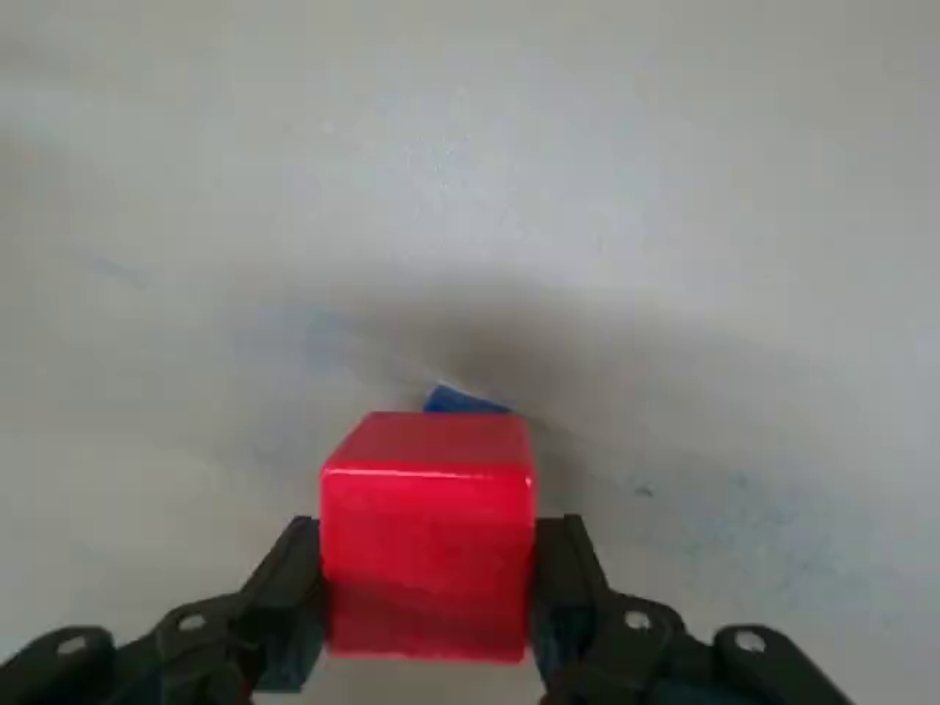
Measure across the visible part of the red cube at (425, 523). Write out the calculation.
Actual size ≈ 4.4 cm
Opposite edges: (319, 520), (535, 528)
Size in pixels = sqrt((535 - 319)^2 + (528 - 520)^2) = 216 px
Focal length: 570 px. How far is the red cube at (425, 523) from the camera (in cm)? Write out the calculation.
Depth = focal length * actual size / size in pixels = 570 * 4.4 / 216 = 11.6 cm
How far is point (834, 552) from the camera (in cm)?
23.2
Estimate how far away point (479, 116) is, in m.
0.213
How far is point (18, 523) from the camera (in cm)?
24.6
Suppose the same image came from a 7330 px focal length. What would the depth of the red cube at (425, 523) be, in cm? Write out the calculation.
Depth = focal length * actual size / size in pixels = 7330 * 4.4 / 216 = 149.3 cm
